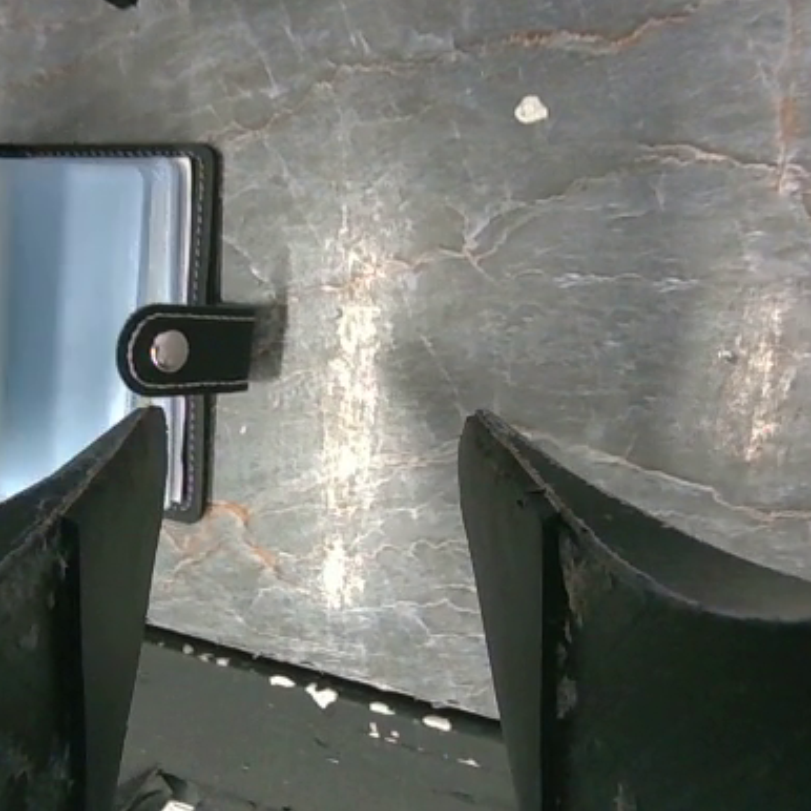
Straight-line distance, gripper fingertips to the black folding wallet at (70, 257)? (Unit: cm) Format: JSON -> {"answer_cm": 12.3}
